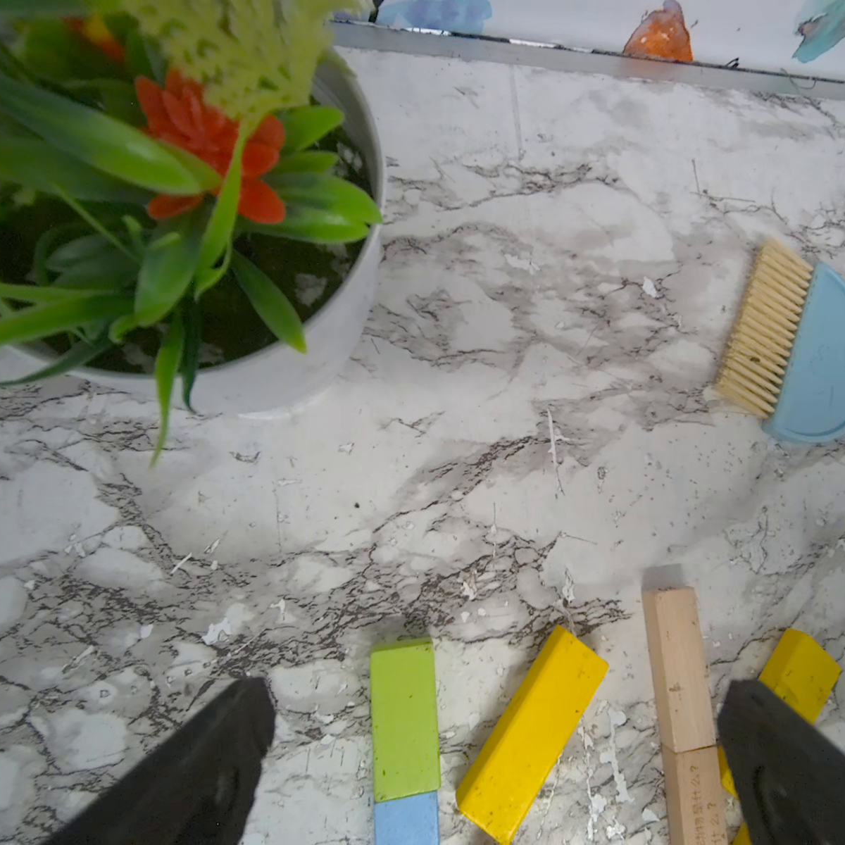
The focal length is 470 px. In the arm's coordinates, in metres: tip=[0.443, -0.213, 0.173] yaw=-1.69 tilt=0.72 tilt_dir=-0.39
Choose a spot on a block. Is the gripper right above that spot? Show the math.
Block: pixel (502, 784)
Spot straight below the gripper: (425, 604)
Offset right in the image ≈ 0.036 m
Offset up in the image ≈ -0.076 m
Image right, in the arm's axes = (cos(yaw), sin(yaw)) = (cos(-1.69), sin(-1.69)) = (-0.119, -0.993)
Image up, in the arm's axes = (-sin(yaw), cos(yaw)) = (0.993, -0.119)
Move = offset right * image right + offset up * image up = 0.036 * (-0.119, -0.993) + (-0.076) * (0.993, -0.119) = (-0.080, -0.027) m
Target = tip + move = (0.443, -0.213) + (-0.080, -0.027) = (0.363, -0.240) m
Length of the move = sqrt((-0.080)^2 + (-0.027)^2) = 0.084 m
Lined up (within 0.02 m)? 0.084 >= 0.02, so no
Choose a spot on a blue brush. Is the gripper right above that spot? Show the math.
Blue brush: pixel (798, 365)
Spot straight below the gripper: (425, 604)
Offset right in the image ≈ 0.236 m
Offset up in the image ≈ 0.133 m
Image right, in the arm's axes = (cos(yaw), sin(yaw)) = (cos(-1.69), sin(-1.69)) = (-0.119, -0.993)
Image up, in the arm's axes = (-sin(yaw), cos(yaw)) = (0.993, -0.119)
Move = offset right * image right + offset up * image up = 0.236 * (-0.119, -0.993) + 0.133 * (0.993, -0.119) = (0.104, -0.250) m
Target = tip + move = (0.443, -0.213) + (0.104, -0.250) = (0.547, -0.463) m
Length of the move = sqrt(0.104^2 + (-0.250)^2) = 0.271 m
Lined up (within 0.02 m)? 0.271 >= 0.02, so no
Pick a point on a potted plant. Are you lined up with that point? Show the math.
Potted plant: pixel (201, 248)
Spot straight below the gripper: (425, 604)
Offset right in the image ≈ -0.063 m
Offset up in the image ≈ 0.086 m
Image right, in the arm's axes = (cos(yaw), sin(yaw)) = (cos(-1.69), sin(-1.69)) = (-0.119, -0.993)
Image up, in the arm's axes = (-sin(yaw), cos(yaw)) = (0.993, -0.119)
Move = offset right * image right + offset up * image up = -0.063 * (-0.119, -0.993) + 0.086 * (0.993, -0.119) = (0.093, 0.052) m
Target = tip + move = (0.443, -0.213) + (0.093, 0.052) = (0.536, -0.161) m
Length of the move = sqrt(0.093^2 + 0.052^2) = 0.107 m
Lined up (within 0.02 m)? 0.107 >= 0.02, so no
